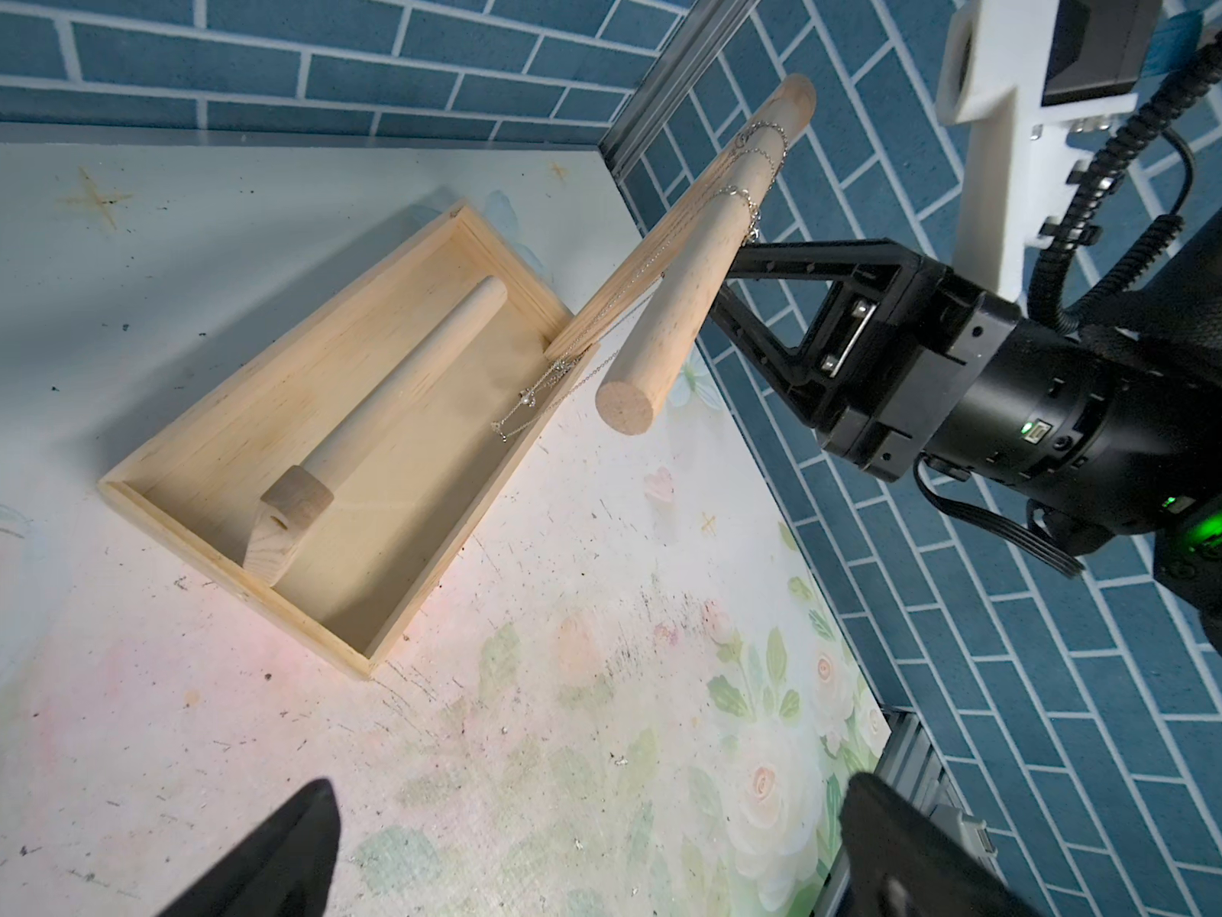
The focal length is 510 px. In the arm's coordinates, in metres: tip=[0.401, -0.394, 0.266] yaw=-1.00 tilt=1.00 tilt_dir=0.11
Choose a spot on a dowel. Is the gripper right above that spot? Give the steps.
Dowel: pixel (299, 498)
Going straight down, the gripper lands at: (332, 739)
Offset right in the picture ≈ -0.050 m
Offset up in the picture ≈ 0.074 m
Picture right, in the arm's axes = (cos(yaw), sin(yaw)) = (cos(-1.00), sin(-1.00)) = (0.540, -0.841)
Picture up, in the arm's axes = (-sin(yaw), cos(yaw)) = (0.841, 0.540)
Move = offset right × picture right + offset up × picture up = -0.050 × (0.540, -0.841) + 0.074 × (0.841, 0.540) = (0.035, 0.082) m
Target = tip + move = (0.401, -0.394) + (0.035, 0.082) = (0.436, -0.312) m
Length of the move = √(0.035² + 0.082²) = 0.089 m
Lined up (within 0.02 m)? 0.089 ≥ 0.02, so no
